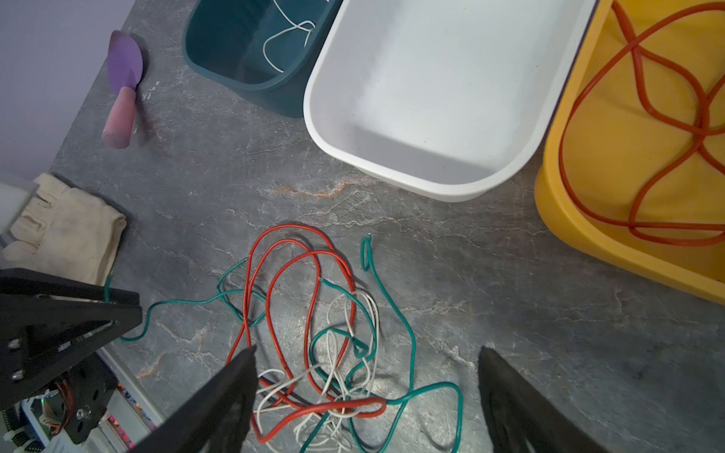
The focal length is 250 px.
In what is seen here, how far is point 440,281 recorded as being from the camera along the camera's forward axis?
202mm

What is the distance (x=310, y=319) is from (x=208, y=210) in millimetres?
174

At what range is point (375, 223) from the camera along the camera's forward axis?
0.23 m

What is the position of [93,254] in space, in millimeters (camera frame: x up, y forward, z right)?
(-44, 326, -351)

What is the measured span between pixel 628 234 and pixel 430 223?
0.419 ft

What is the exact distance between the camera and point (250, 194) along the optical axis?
10.92 inches

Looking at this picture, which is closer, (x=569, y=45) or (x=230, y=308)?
(x=569, y=45)

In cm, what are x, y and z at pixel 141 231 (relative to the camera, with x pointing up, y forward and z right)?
(-1.6, 32.0, -28.4)

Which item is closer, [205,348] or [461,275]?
[461,275]

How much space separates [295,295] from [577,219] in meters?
0.22

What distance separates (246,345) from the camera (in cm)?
24.5

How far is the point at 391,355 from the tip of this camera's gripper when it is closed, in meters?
0.12

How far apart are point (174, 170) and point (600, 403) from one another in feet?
1.50

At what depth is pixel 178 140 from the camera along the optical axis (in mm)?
331

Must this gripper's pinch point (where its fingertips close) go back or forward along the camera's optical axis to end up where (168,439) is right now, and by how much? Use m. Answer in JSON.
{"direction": "back", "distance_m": 0.037}

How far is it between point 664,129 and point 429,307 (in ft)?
0.66

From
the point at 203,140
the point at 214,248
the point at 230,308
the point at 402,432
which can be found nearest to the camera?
the point at 402,432

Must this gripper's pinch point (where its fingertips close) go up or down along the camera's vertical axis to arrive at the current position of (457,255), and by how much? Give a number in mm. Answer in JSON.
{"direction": "up", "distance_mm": 23}

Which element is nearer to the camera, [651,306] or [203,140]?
[651,306]

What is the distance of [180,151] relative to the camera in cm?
32.6

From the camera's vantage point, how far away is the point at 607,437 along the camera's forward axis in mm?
157

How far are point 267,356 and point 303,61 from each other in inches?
9.58

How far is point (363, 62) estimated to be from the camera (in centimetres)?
23.5

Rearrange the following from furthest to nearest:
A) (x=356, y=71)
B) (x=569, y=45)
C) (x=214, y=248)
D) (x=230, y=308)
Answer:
(x=214, y=248)
(x=230, y=308)
(x=356, y=71)
(x=569, y=45)

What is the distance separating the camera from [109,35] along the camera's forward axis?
0.43 meters

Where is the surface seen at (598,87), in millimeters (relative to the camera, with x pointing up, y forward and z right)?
(91, 190, 174)

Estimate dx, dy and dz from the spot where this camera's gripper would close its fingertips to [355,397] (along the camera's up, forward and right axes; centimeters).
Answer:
(-8.6, 11.1, -0.8)
